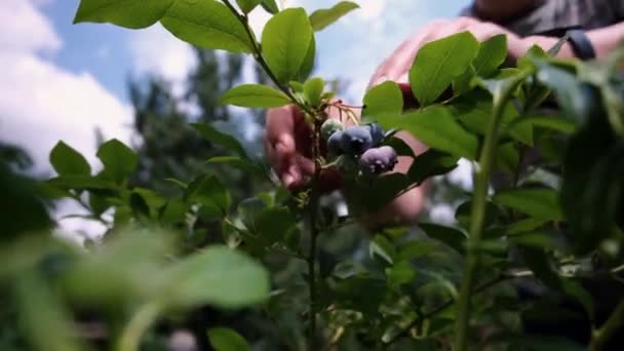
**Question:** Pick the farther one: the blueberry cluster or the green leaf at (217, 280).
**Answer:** The blueberry cluster is the more distant one.

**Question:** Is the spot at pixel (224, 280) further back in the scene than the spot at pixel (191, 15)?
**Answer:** no

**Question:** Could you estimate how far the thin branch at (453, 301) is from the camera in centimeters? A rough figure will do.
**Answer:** The camera is 50 cm from the thin branch at (453, 301).

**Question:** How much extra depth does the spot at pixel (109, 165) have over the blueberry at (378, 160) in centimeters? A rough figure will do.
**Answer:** The spot at pixel (109, 165) is farther by 9 cm.

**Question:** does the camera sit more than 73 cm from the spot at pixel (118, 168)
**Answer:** no

